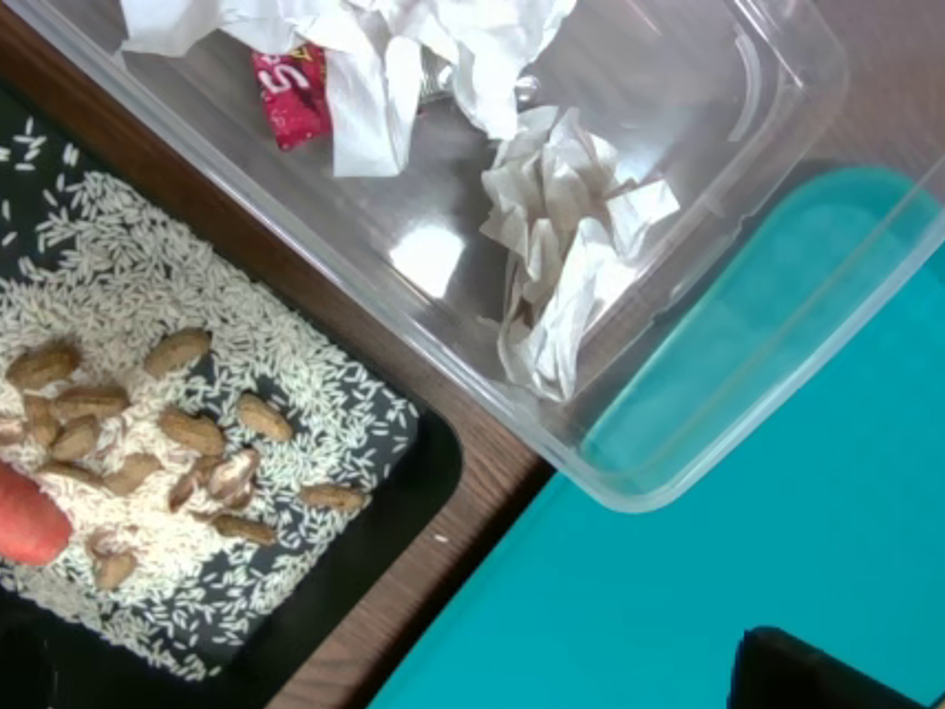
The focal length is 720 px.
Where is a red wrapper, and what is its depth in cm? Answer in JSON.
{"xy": [290, 73], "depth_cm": 22.5}
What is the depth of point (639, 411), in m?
0.30
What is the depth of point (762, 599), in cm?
35.9
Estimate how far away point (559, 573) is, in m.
0.34
